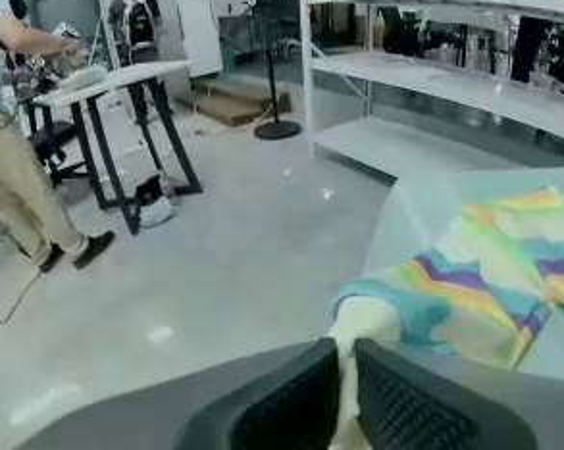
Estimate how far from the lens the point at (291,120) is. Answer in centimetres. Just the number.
264.4

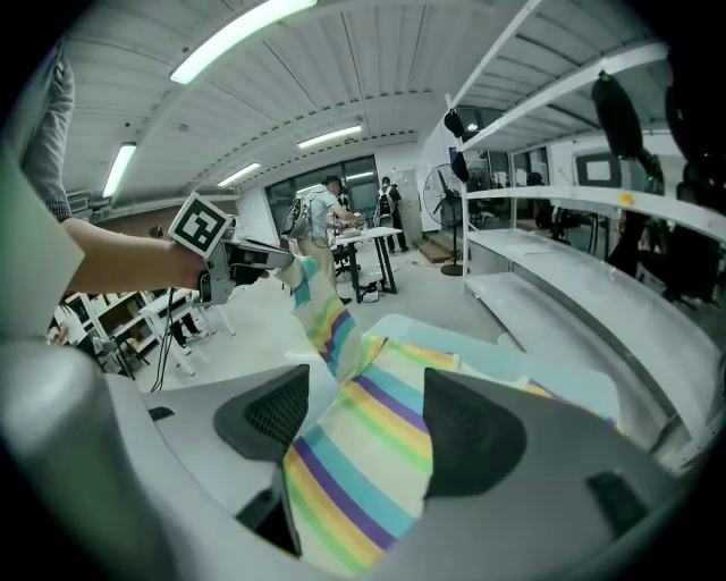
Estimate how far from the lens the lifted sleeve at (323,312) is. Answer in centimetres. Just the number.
30.6

